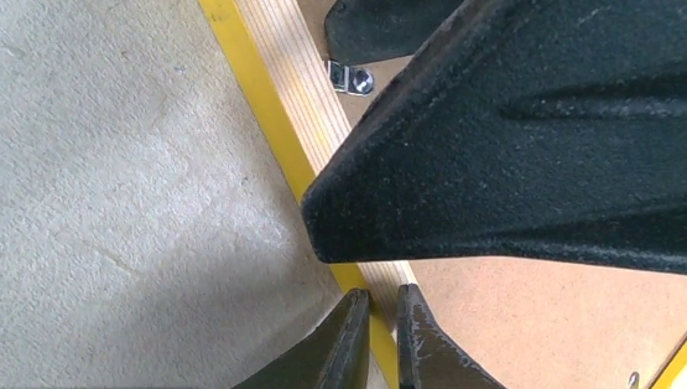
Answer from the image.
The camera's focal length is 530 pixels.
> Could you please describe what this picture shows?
A close-up view shows large black, smooth-edged shapes over a light wooden strip with a yellow side, a small shiny metal fitting, a tan panel, a speckled grey surface, and dark gripper tips at the bottom edge.
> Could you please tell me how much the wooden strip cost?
I can't tell from the photo.
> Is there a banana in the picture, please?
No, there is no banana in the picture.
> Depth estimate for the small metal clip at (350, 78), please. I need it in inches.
5.9
